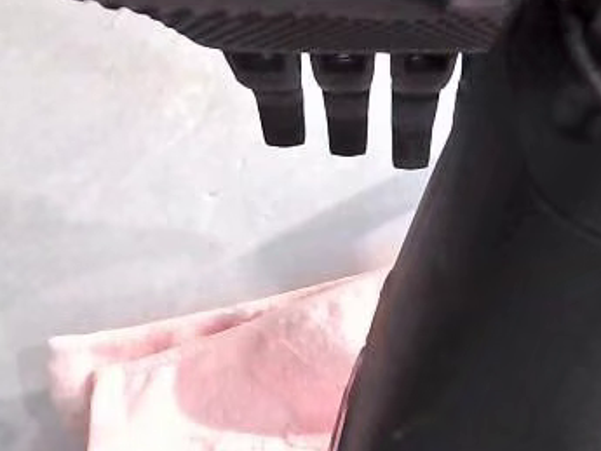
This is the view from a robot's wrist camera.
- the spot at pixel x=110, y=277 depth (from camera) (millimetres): 376
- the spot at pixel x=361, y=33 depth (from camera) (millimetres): 74
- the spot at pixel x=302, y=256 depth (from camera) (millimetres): 369
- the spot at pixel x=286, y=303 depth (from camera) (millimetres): 299
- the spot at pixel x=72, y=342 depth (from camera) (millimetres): 314
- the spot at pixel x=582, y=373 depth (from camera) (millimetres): 53
